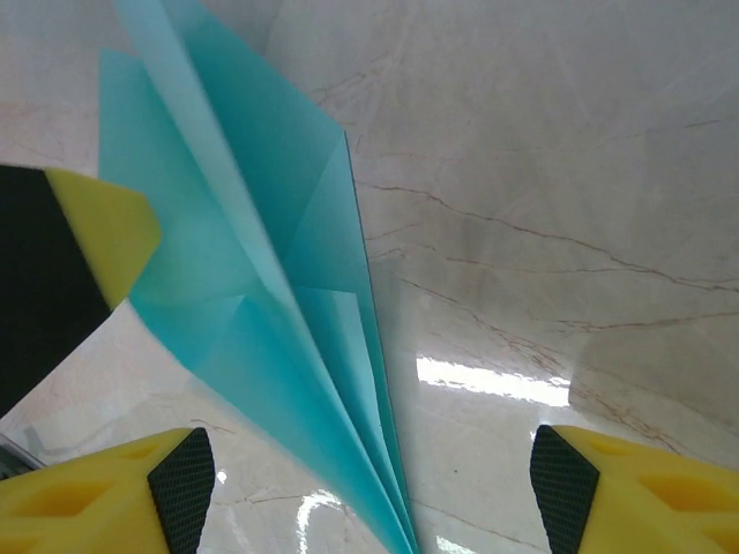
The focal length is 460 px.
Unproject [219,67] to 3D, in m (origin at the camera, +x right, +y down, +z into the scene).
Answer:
(-0.047, -0.070, 0.149)

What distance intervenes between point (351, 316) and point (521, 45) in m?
0.081

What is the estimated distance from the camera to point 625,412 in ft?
0.319

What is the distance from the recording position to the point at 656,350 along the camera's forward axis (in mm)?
91

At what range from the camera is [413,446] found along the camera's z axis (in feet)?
0.438

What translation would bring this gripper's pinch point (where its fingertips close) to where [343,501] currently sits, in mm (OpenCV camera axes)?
(-9, 42, 64)

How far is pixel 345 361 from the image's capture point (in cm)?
13.8

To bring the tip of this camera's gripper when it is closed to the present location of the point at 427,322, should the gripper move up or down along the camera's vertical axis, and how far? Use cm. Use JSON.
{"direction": "up", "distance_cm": 2.3}

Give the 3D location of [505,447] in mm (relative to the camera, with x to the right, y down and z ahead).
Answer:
(36, 43, 116)

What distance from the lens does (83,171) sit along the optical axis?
0.719 ft

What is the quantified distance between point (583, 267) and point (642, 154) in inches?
0.97

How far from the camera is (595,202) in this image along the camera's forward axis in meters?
0.092

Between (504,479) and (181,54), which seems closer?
(504,479)

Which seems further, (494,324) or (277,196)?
(277,196)

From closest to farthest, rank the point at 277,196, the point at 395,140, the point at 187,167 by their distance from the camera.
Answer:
the point at 395,140 < the point at 277,196 < the point at 187,167

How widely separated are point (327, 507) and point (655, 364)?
0.121 metres

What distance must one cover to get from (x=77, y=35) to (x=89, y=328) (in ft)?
0.522

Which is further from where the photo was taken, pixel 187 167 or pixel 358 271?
pixel 187 167

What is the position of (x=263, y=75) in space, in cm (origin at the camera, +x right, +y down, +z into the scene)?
(-3.1, -6.2, 13.8)

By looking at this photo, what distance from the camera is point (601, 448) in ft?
0.254

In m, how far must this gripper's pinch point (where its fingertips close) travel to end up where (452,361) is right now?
0.037

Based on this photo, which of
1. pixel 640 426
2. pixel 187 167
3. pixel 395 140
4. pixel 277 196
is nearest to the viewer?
pixel 640 426

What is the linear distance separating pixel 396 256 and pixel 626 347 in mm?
58

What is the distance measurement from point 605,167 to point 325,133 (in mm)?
73

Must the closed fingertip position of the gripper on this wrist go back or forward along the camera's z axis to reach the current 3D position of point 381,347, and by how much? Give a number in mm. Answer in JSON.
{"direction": "forward", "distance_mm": 39}

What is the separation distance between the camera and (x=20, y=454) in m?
0.394

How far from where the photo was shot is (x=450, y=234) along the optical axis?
0.113 meters
